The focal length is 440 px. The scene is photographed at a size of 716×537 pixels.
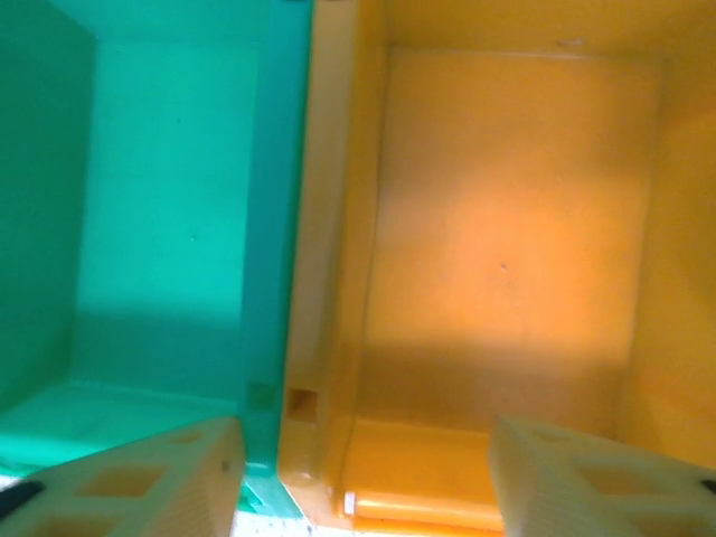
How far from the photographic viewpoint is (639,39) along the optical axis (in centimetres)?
15.0

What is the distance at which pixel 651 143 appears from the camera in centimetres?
15.8

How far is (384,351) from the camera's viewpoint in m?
0.171

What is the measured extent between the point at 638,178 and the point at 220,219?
0.523ft

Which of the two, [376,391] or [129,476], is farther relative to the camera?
[376,391]

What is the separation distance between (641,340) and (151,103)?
211 millimetres

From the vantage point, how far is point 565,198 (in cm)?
16.2

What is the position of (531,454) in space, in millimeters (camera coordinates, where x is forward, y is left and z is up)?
(72, -29, -30)

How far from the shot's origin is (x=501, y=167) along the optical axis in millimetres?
165

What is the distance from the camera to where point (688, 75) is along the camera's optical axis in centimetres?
14.5

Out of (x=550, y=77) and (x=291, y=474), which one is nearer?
(x=291, y=474)

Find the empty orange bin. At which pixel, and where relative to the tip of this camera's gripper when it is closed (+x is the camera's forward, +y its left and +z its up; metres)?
[503, 224], offset (0.073, -0.053, 0.053)

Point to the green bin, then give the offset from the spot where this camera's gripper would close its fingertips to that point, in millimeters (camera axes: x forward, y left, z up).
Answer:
(168, 224), offset (86, 80, 55)

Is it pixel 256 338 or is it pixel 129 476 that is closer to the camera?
pixel 129 476

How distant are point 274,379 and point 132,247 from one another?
0.384 ft

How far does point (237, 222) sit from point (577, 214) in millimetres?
131

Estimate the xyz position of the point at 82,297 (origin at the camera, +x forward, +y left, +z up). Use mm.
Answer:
(184, 118, -10)

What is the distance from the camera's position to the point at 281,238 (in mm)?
96

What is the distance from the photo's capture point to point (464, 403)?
0.555 feet
